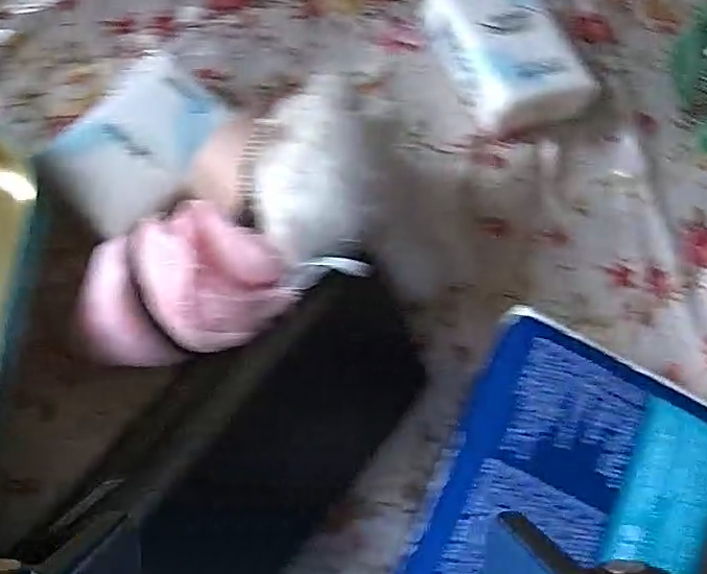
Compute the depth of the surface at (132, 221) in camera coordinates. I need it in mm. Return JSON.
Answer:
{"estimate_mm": 272}
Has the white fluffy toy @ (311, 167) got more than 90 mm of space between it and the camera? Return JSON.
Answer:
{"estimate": true}
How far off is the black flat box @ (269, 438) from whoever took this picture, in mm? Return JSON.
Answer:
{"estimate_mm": 231}
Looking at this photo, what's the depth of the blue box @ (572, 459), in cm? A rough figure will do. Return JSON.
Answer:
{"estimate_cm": 23}
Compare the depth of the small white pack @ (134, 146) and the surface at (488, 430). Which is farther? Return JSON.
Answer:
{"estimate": "small white pack @ (134, 146)"}
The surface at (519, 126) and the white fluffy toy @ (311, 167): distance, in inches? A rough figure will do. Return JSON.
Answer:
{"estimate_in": 5}
